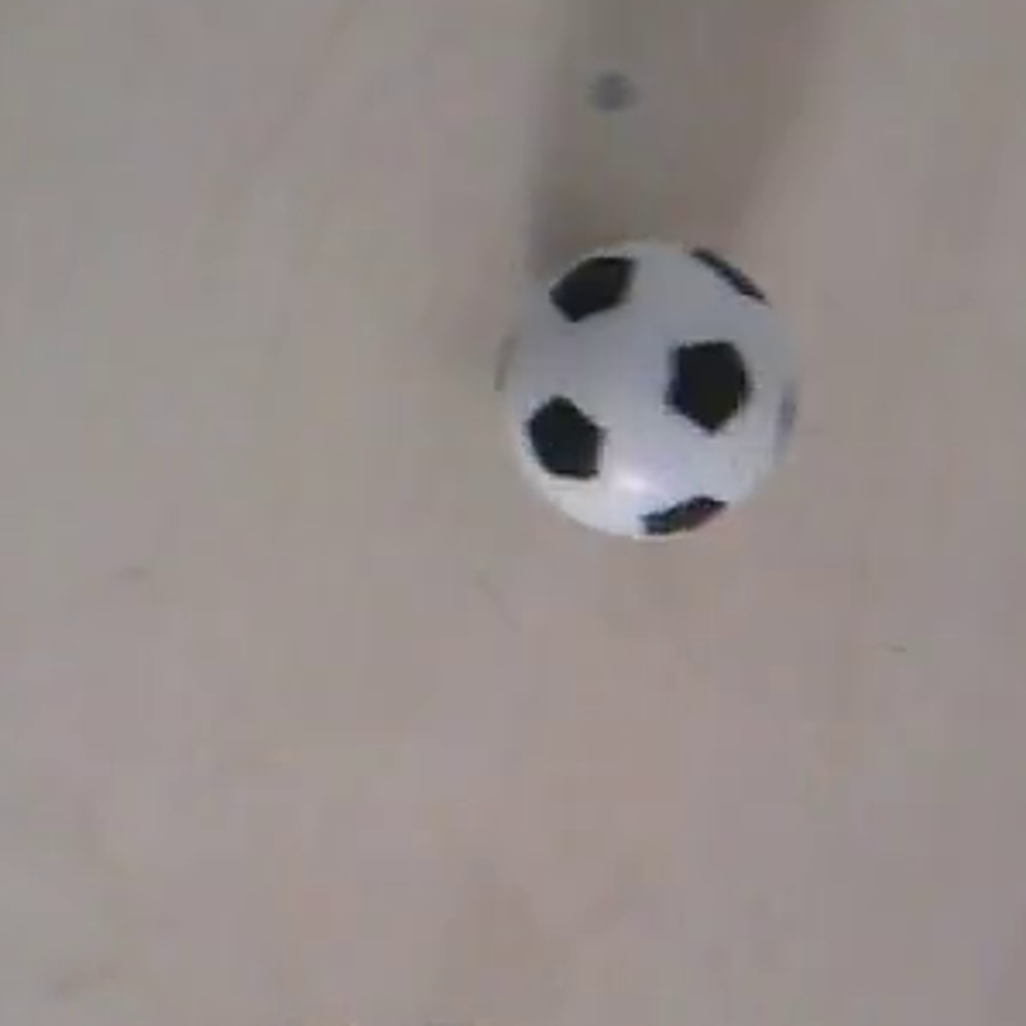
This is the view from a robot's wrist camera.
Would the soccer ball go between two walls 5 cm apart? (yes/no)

Yes.

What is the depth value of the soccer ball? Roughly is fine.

19 cm.

